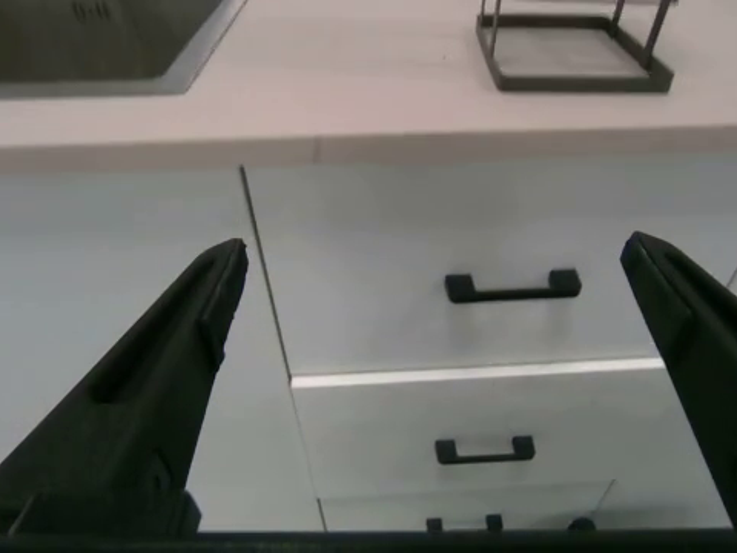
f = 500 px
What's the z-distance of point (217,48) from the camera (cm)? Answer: 39.6 cm
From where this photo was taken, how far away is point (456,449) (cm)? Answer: 50.4 cm
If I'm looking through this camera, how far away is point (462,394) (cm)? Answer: 45.1 cm
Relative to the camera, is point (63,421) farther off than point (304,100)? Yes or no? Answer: no
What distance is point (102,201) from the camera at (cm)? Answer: 31.5 cm
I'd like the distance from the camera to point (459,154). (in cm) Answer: 28.3 cm
